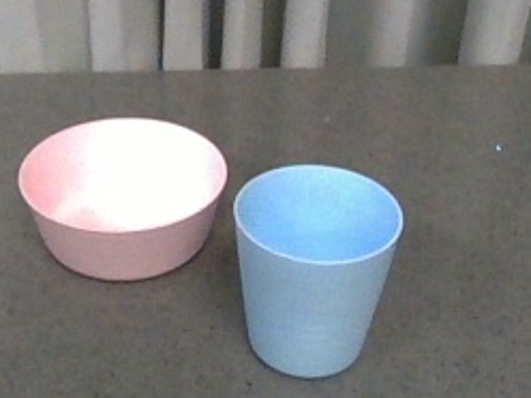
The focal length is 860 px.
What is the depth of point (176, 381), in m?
0.42
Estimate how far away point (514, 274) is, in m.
0.49
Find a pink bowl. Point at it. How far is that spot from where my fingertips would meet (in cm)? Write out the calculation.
Where the fingertips would meet: at (225, 387), depth: about 10.0 cm
Pink bowl: at (123, 191), depth: about 55.3 cm
Forward = object depth - fingertip depth = 55.3 - 10.0 = 45.3 cm
Right of the fingertips: about -3.1 cm
Down from the fingertips: about -2.6 cm
Total distance = sqrt(forward^2 + right^2 + down^2) = sqrt(45.3^2 + (-3.1)^2 + (-2.6)^2) = 45.5 cm
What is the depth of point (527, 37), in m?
0.73
